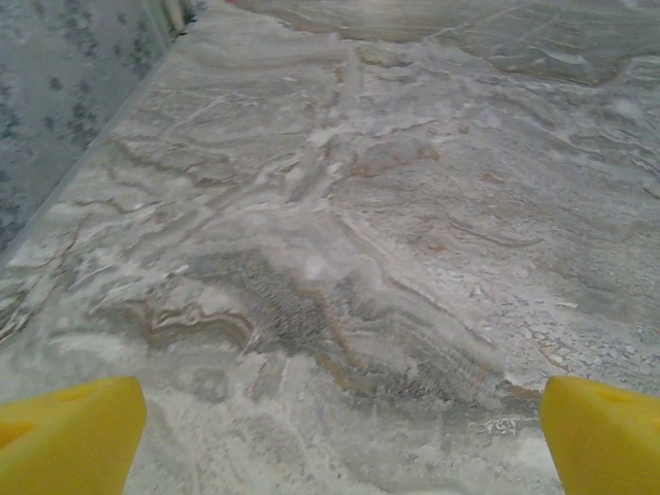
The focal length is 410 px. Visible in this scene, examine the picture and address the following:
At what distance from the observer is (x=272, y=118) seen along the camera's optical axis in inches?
11.65

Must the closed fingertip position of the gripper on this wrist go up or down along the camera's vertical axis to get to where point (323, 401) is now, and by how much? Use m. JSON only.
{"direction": "down", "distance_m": 0.031}

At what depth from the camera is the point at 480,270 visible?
0.205m

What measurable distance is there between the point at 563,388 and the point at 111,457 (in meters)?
0.095

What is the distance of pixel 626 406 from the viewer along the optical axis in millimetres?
73

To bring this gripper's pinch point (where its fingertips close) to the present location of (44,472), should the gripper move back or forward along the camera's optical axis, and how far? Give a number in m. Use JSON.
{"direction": "back", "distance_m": 0.028}

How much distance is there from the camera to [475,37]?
340 mm

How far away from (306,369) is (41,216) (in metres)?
0.205

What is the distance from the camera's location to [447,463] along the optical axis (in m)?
0.155

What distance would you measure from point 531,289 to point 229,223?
0.548ft

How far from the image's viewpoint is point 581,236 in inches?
8.33

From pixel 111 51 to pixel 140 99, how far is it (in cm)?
11.2

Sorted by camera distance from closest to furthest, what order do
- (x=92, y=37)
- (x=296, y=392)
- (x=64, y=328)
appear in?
(x=296, y=392), (x=64, y=328), (x=92, y=37)

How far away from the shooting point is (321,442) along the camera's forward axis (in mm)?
163

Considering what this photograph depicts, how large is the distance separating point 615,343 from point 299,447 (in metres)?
0.144

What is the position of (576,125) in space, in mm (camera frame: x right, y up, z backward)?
(159, 81, -263)

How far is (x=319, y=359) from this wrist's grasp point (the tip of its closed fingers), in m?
0.093

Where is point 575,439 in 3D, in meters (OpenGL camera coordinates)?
(0.048, -0.038, -0.080)

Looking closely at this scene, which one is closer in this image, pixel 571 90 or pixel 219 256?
pixel 219 256

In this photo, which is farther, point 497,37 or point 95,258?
point 497,37

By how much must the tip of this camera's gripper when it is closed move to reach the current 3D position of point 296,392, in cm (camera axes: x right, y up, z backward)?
(-1.8, -2.8, -8.3)

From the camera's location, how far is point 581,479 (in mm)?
79

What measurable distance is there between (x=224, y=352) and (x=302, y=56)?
26.5 cm

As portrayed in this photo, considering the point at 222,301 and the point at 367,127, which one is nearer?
the point at 222,301

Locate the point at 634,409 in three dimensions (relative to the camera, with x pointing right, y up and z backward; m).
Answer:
(0.054, -0.029, -0.072)

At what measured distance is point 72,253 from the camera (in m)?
0.235

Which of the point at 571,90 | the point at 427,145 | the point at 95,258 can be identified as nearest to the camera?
the point at 95,258
